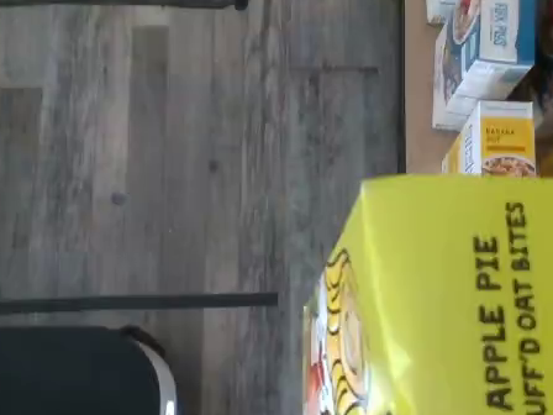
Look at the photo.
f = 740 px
- Tell me the distance from the camera to the spot at 26,69.
- 113.6 centimetres
- Tell me the distance from the camera to the spot at 84,330.
- 69.0 centimetres
- Tell me the distance from the camera to the spot at 241,347.
- 100.6 centimetres
- Tell me the distance from the camera to the spot at 547,0.
- 90.3 centimetres
- Tell me the distance from the camera to the spot at 62,287.
- 103.8 centimetres
- Tell me the distance from the camera to the spot at 46,274.
- 104.3 centimetres
